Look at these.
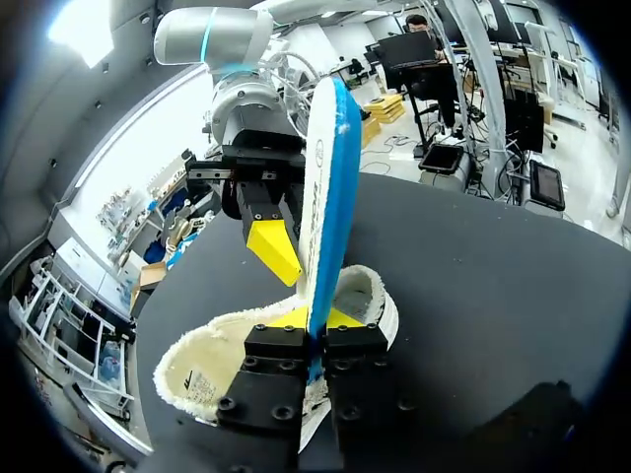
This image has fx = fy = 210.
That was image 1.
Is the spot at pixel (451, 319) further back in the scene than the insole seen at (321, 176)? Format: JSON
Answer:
{"value": true}
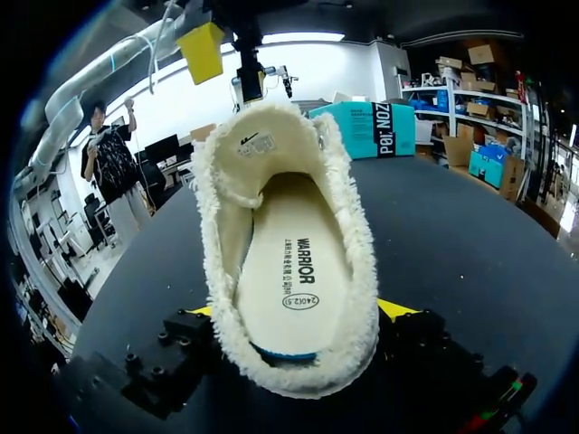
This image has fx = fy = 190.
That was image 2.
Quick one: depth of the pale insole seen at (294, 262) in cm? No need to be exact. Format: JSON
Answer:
{"value_cm": 11}
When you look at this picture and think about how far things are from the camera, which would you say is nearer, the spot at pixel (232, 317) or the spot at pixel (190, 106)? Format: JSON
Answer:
{"value": "spot at pixel (232, 317)"}
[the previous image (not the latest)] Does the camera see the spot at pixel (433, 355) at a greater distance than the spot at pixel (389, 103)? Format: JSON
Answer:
{"value": false}
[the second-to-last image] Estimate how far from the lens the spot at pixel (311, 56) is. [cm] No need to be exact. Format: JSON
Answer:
{"value_cm": 407}
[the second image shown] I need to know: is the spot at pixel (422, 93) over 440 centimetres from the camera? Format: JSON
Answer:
{"value": false}
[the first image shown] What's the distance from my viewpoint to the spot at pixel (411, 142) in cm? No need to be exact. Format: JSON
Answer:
{"value_cm": 176}
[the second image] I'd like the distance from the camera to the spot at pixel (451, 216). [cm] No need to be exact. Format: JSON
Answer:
{"value_cm": 18}
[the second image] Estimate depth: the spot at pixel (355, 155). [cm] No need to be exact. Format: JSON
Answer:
{"value_cm": 42}
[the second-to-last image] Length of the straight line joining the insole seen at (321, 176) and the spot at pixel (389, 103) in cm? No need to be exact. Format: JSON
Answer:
{"value_cm": 277}
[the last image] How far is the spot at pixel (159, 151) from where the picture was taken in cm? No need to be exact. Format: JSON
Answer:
{"value_cm": 210}
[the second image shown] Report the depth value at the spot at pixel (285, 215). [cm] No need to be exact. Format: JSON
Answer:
{"value_cm": 15}
